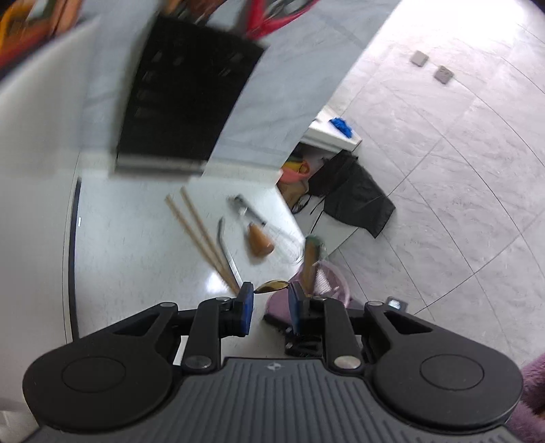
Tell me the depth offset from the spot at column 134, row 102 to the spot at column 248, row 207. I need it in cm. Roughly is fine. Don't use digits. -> Twenty-two centimetres.
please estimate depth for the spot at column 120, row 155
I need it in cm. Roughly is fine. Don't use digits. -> Thirty-three centimetres.
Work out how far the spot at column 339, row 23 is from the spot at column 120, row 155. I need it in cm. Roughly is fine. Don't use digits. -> Forty-two centimetres.
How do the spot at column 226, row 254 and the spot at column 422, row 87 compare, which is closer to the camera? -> The spot at column 226, row 254.
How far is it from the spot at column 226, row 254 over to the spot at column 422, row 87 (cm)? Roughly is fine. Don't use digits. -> One hundred twenty-eight centimetres.
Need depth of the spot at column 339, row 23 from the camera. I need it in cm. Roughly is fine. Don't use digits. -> Thirty-two centimetres.
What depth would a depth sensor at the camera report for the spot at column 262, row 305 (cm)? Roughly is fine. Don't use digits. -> Thirty-eight centimetres.
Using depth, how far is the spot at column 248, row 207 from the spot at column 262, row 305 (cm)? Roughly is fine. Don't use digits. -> Twenty centimetres.
